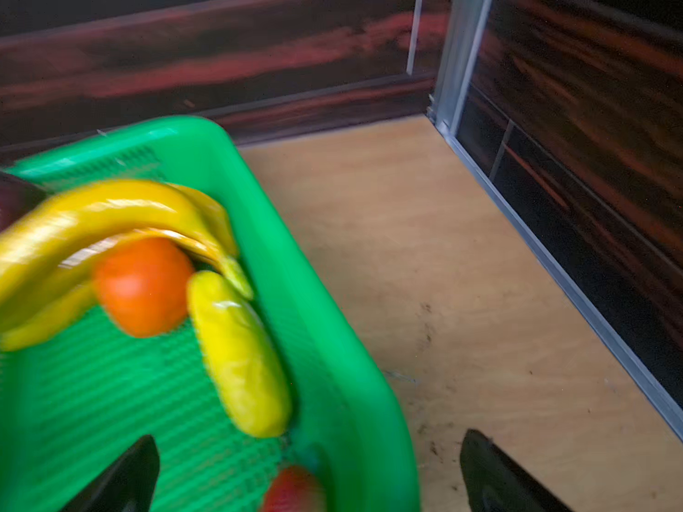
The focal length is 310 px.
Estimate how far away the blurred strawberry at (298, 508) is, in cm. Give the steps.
True span ≈ 3.5 cm
Edge pixels: (260, 508), (326, 508)
Span in pixels = 326 − 260 = 66 px
Distance = focal length × true span ÷ span in pixels = 310 × 3.5 ÷ 66 = 16.4 cm
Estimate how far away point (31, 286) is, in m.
0.221
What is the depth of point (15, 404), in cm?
23.6
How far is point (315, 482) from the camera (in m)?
0.169
